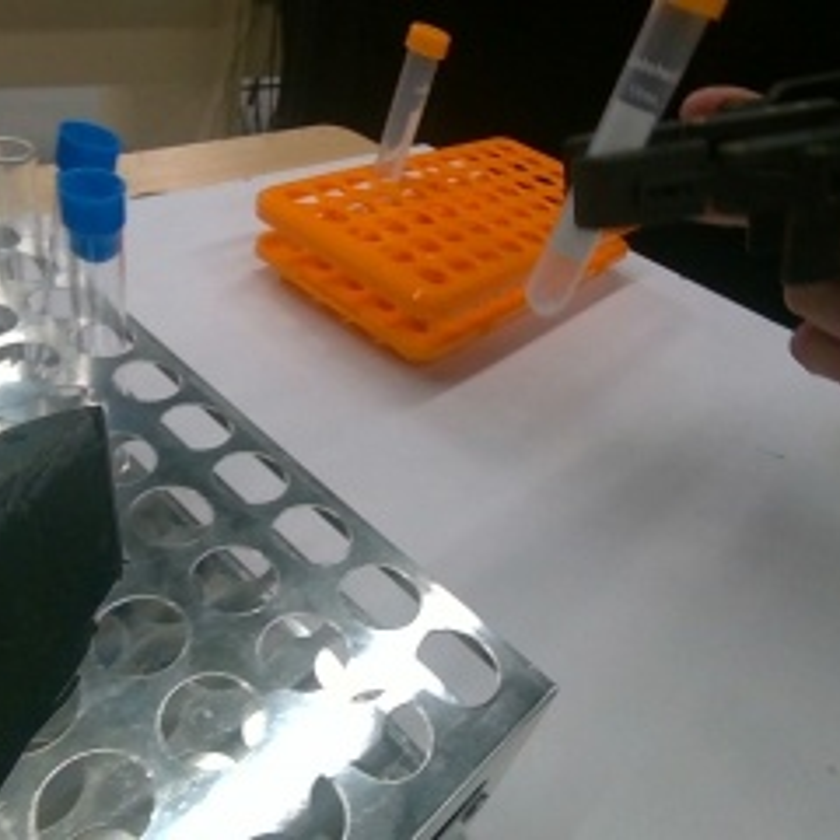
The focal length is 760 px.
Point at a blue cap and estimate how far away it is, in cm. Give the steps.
Position in the image: (92, 190)
Endpoints: (91, 169), (91, 260)
Apparent size = 260 - 169 = 91 px
Actual size ≈ 2.2 cm
Depth = focal length * actual size / apparent size = 760 * 2.2 / 91 = 18.4 cm
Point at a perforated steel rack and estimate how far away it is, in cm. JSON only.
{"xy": [299, 705], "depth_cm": 14.9}
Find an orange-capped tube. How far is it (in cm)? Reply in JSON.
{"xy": [428, 43], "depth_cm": 39.1}
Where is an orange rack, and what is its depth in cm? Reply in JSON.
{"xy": [407, 253], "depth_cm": 37.3}
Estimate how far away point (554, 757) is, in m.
0.234
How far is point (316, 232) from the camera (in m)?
0.372
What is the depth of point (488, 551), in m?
0.296
